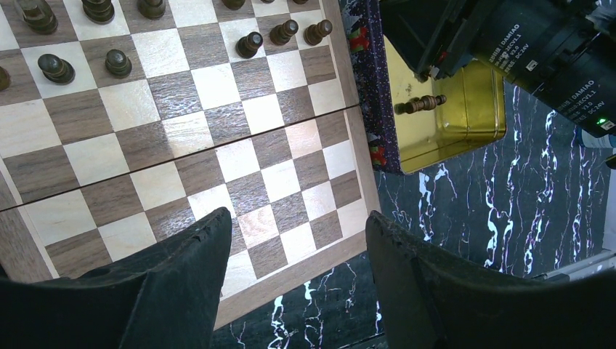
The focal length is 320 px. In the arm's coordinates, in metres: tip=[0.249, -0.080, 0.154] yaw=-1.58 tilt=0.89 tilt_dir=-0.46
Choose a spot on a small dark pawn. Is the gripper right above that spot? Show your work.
Small dark pawn: at (249, 43)
Where the gripper would land: (231, 186)
Offset right in the image ~ 0.009 m
Offset up in the image ~ 0.105 m
Image right, in the arm's axes = (cos(yaw), sin(yaw)) = (cos(-1.58), sin(-1.58)) = (-0.009, -1.000)
Image up, in the arm's axes = (-sin(yaw), cos(yaw)) = (1.000, -0.009)
Move = offset right * image right + offset up * image up = 0.009 * (-0.009, -1.000) + 0.105 * (1.000, -0.009) = (0.105, -0.010) m
Goal = tip + move = (0.249, -0.080) + (0.105, -0.010) = (0.354, -0.090) m
Distance to move = sqrt(0.105**2 + (-0.010)**2) = 0.105 m
Lined up (within 0.02 m)? 0.105 >= 0.02, so no
